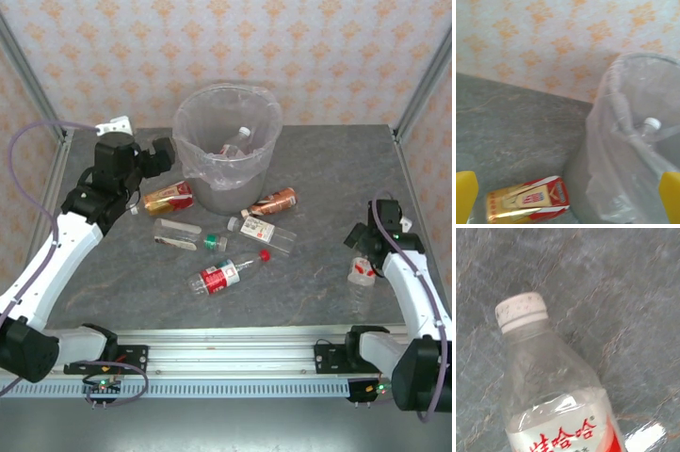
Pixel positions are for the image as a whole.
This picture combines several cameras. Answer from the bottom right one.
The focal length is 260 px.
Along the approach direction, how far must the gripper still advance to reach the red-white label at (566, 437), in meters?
0.025
